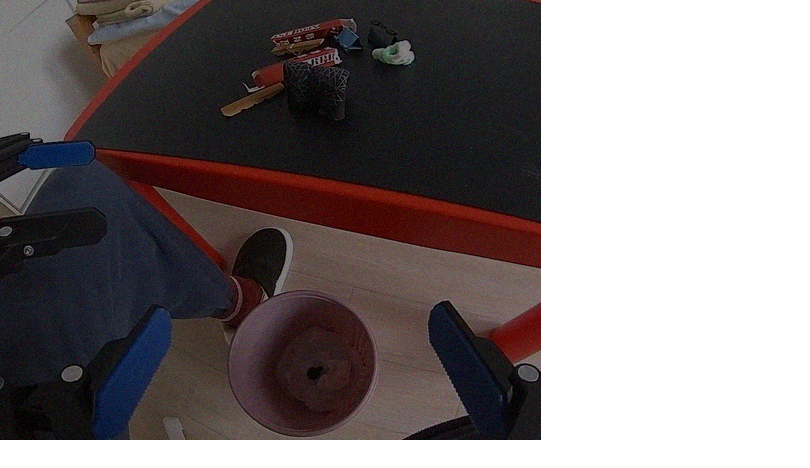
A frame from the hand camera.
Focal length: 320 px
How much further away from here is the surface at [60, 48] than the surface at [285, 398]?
62 cm.
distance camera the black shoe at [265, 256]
67 cm.
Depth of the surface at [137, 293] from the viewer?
30 cm.
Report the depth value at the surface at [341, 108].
22 cm.
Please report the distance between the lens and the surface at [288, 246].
70 cm.
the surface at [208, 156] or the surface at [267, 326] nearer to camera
The surface at [208, 156].
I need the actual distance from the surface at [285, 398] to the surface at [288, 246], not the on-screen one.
32 cm.
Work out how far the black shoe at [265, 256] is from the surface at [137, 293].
39 cm.
